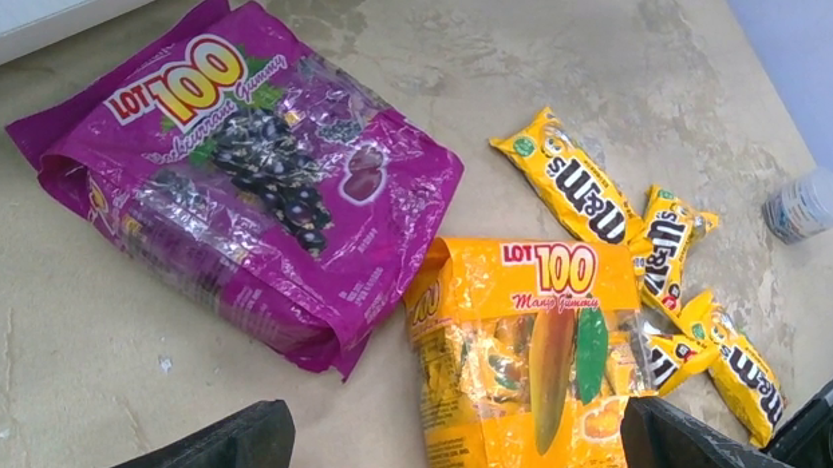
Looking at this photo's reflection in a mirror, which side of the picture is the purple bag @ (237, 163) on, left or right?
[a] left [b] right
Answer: b
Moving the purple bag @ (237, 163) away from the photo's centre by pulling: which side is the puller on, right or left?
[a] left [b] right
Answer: a
